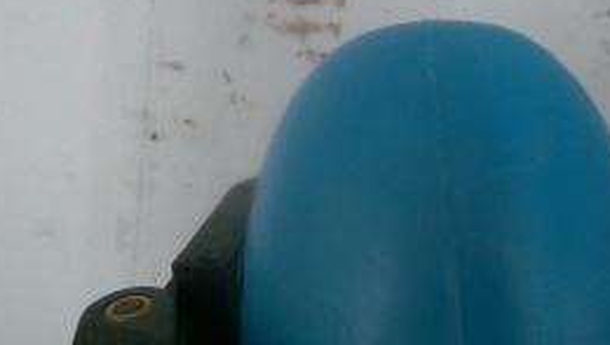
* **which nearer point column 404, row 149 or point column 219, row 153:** Point column 404, row 149.
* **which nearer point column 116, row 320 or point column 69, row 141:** Point column 116, row 320.
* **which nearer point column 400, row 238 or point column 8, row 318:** Point column 400, row 238.
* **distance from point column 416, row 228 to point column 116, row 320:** 0.04 m.
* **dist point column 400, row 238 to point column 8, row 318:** 0.25 m.
